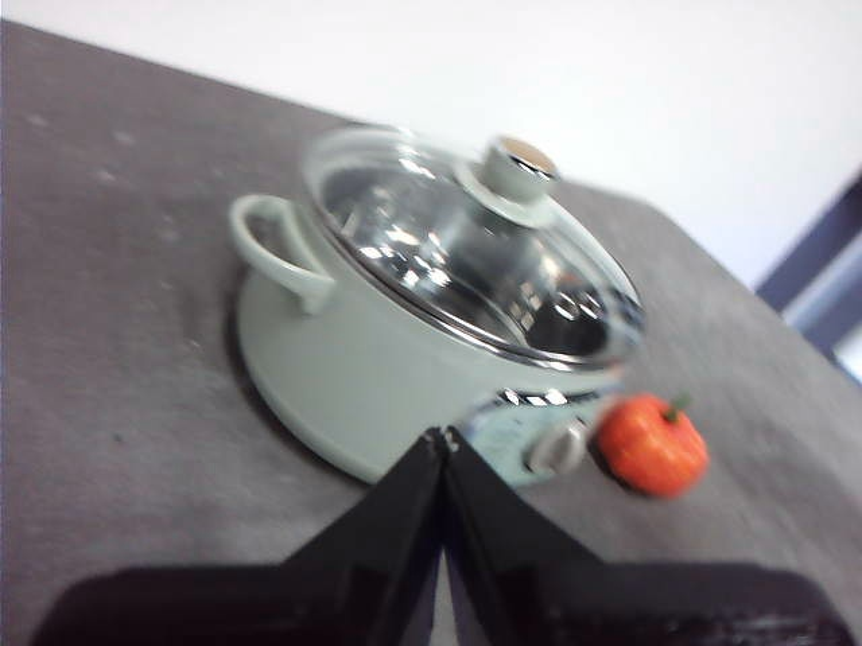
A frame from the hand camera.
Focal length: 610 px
Suppose the image were accidentally flipped top-to-bottom. On which side of centre would the orange pumpkin then be, right or left?
Right

If a gripper can open just wide enough to grasp the knob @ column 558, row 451, can it open wide enough to grasp the orange pumpkin?
No

If the left arm grips the knob across its width and the right arm grips the orange pumpkin the same way, which arm's gripper is open narrower, right arm or left arm?
Left arm

Poking the orange pumpkin so it moves toward the image's vertical centre line: right or left side?
Right

